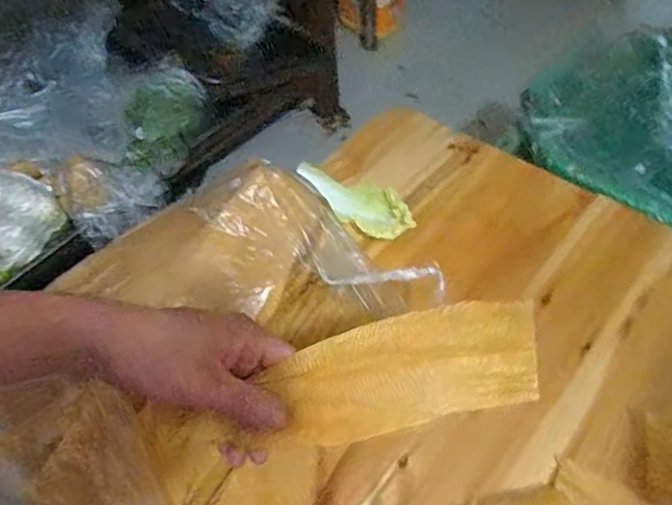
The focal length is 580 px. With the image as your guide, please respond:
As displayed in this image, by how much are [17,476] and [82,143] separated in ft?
3.314

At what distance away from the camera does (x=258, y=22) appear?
1.698m

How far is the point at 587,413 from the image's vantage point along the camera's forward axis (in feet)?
2.028

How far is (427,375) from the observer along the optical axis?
37.5cm

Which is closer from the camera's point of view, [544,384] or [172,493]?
[172,493]

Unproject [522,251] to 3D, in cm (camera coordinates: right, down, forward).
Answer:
(24.2, -0.2, 75.3)

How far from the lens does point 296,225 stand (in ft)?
2.035

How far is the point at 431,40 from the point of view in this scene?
83.86 inches

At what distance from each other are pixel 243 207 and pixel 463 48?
1.802 metres

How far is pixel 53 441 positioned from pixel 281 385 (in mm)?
245

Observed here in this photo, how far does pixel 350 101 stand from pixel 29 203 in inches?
51.75

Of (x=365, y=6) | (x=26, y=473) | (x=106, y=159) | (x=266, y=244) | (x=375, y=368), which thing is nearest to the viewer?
(x=375, y=368)

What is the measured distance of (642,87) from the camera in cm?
103.8

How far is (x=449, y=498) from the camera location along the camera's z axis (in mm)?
584

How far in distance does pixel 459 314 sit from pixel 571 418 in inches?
12.67

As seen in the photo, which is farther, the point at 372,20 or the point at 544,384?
the point at 372,20

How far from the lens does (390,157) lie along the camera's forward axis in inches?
35.20

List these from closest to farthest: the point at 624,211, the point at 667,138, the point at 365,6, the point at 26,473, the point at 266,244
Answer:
the point at 26,473 → the point at 266,244 → the point at 624,211 → the point at 667,138 → the point at 365,6

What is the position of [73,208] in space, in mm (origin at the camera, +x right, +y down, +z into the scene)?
(-549, -92, 1216)

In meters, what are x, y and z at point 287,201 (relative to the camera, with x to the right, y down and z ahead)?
(-0.051, -0.054, 0.616)

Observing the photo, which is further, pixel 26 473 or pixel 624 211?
pixel 624 211

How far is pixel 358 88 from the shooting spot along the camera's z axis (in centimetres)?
220.3

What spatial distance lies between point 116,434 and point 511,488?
38.4 cm
